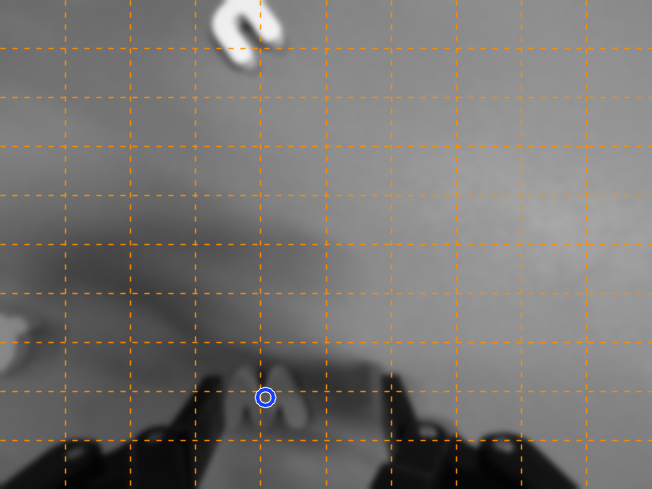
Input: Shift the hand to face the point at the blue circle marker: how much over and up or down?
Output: left by 1.6 centimetres / down by 0.4 centimetres
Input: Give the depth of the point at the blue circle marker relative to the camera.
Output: ~16.5 centimetres
